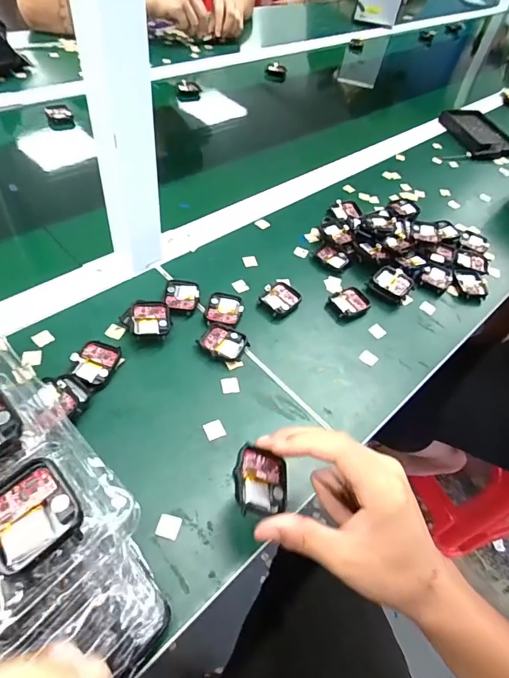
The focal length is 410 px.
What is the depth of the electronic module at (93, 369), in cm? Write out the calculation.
Edges: (118, 347), (90, 389)
Real size ≈ 4.7 cm
Size in pixels = √((118 − 90)² + (389 − 347)²) = 50 px
Depth = focal length × real size / size in pixels = 410 × 4.7 / 50 = 38.5 cm
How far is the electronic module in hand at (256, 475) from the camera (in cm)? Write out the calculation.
Edges: (257, 447), (257, 515)
Real size ≈ 4.6 cm
Size in pixels = 515 − 447 = 68 px
Depth = focal length × real size / size in pixels = 410 × 4.6 / 68 = 27.7 cm
